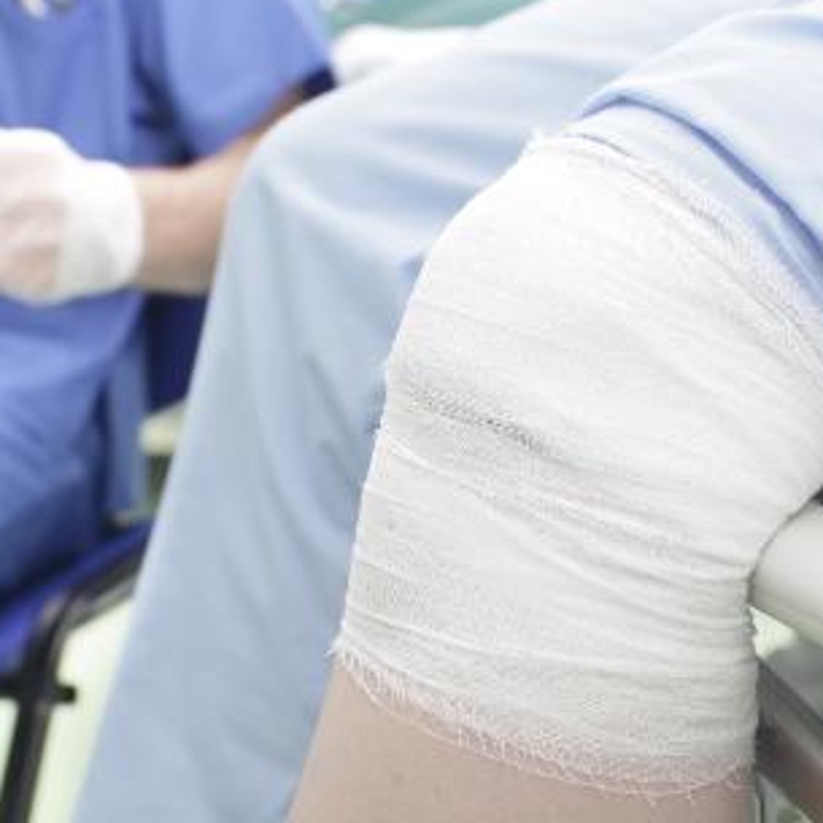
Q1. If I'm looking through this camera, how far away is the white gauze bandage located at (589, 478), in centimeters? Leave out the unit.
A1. 80.1

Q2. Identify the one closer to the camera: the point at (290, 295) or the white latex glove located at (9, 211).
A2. point at (290, 295)

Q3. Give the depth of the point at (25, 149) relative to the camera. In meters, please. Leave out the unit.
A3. 1.317

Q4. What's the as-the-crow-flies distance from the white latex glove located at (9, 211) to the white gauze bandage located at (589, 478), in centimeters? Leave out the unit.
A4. 60.0

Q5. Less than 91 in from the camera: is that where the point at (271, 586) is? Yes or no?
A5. yes

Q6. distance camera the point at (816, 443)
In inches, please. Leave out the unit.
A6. 31.5

